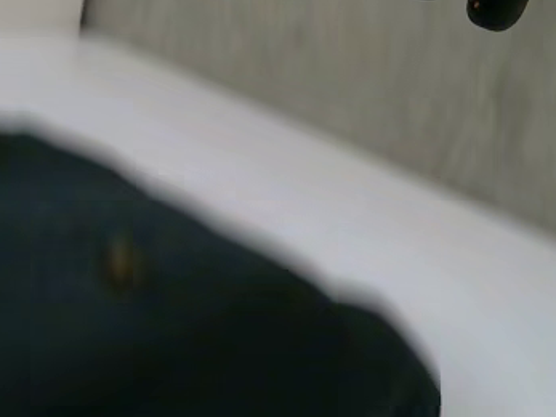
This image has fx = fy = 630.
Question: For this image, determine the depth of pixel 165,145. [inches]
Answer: 24.5

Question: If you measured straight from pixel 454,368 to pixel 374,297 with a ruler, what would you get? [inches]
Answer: 3.0

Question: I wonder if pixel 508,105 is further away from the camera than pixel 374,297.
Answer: Yes.

